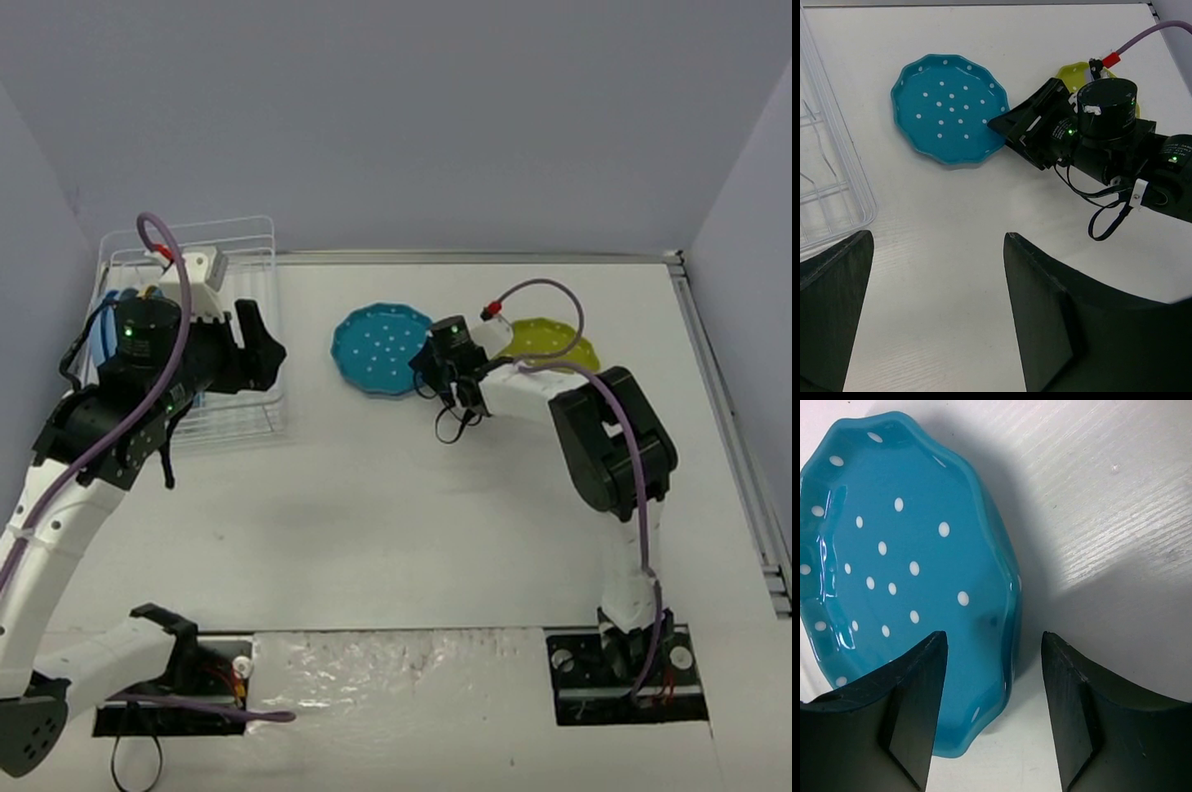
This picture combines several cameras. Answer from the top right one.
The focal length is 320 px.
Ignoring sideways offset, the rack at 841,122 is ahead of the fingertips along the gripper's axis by 30.7cm.
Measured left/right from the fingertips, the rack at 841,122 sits 15.8cm left.
